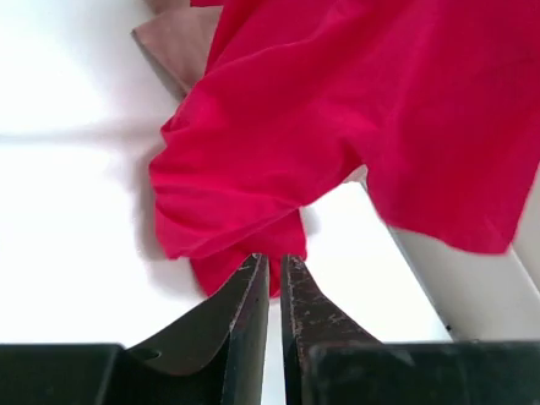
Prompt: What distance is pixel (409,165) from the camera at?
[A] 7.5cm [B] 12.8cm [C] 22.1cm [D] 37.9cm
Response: D

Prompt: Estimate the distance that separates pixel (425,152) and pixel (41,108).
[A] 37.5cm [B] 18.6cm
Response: A

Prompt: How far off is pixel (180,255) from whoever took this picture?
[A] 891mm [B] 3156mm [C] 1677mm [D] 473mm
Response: D

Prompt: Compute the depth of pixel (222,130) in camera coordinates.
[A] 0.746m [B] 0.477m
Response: B

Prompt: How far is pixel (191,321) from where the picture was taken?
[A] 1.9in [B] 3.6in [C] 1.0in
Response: B

